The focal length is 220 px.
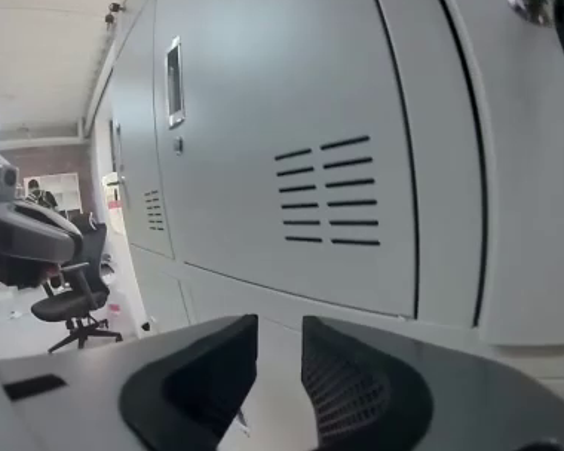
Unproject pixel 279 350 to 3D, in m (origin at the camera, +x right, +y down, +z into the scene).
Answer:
(-0.002, 0.112, 0.188)

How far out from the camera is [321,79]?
113mm

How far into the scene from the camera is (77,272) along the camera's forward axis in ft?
4.133

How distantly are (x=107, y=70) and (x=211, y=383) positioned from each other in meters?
3.217

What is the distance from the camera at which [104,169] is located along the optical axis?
9.543ft

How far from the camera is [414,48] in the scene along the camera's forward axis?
0.258 feet

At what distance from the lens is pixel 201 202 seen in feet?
0.725

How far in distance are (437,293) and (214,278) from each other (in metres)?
0.203

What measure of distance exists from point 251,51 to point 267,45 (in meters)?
0.017

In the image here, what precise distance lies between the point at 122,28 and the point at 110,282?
189.7 cm

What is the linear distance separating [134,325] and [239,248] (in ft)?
6.452

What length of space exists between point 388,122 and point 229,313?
224 mm

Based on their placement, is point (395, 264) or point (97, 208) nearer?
point (395, 264)

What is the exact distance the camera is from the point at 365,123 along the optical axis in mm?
105

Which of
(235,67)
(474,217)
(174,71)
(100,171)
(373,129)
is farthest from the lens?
(100,171)

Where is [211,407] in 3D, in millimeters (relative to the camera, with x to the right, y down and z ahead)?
(-26, 68, 70)

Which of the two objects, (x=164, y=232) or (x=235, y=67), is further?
(x=164, y=232)

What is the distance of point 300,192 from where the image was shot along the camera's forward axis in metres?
0.141

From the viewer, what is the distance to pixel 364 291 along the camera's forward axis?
126 millimetres

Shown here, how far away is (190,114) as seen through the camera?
0.672 feet

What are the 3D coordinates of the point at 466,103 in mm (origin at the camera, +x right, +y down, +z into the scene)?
(81, -52, 73)

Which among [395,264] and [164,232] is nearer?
[395,264]

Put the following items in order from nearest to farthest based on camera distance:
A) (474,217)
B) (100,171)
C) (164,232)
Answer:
(474,217) → (164,232) → (100,171)
